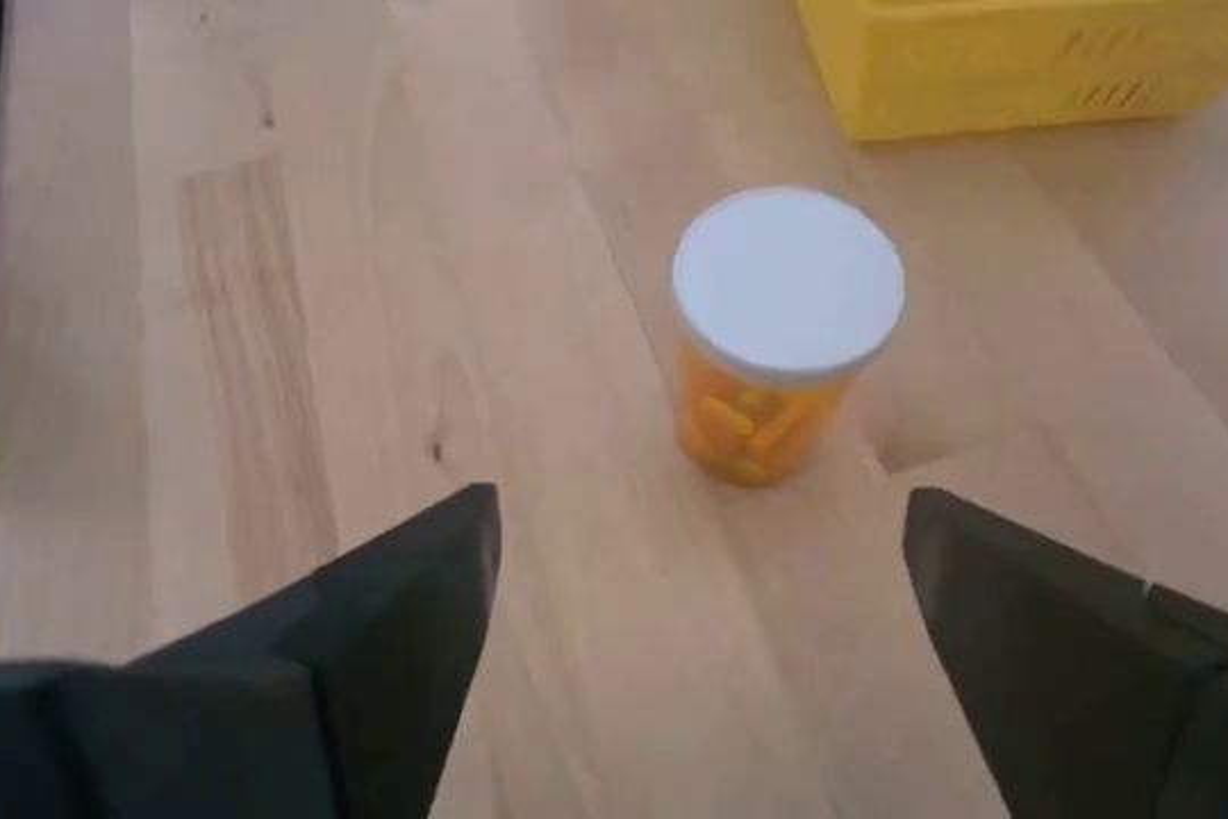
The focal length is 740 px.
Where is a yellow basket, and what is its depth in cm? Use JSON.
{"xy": [938, 67], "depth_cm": 21.5}
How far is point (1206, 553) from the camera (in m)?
0.19
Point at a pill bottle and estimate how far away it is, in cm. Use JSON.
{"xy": [785, 262], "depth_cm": 14.8}
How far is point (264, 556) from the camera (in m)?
0.19
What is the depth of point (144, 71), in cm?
27.3
